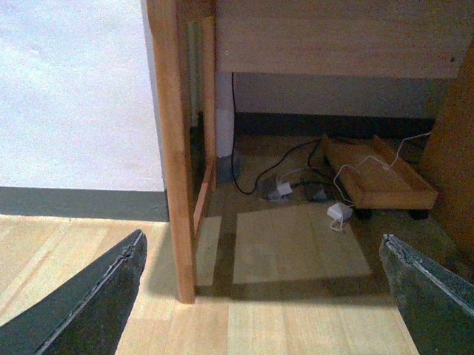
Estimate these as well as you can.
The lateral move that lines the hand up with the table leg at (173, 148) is 10.7cm to the left.
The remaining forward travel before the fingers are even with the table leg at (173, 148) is 35.1cm.
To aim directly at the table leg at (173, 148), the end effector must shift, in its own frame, down.
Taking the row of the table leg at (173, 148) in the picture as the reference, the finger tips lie below it.
